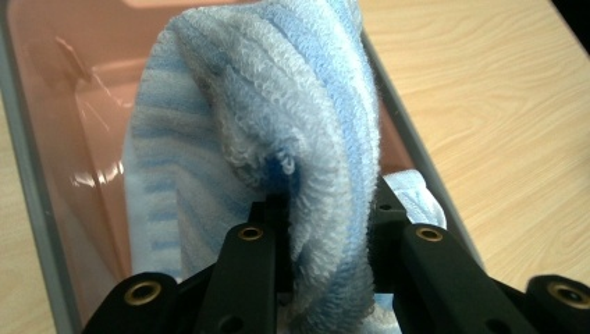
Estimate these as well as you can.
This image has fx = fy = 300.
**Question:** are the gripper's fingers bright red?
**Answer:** no, they're black

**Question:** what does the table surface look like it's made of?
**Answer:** it looks like light wood or a wood-look laminate.

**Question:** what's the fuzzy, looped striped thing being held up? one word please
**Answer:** towel

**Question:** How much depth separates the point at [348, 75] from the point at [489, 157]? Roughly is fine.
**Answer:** about 26 cm

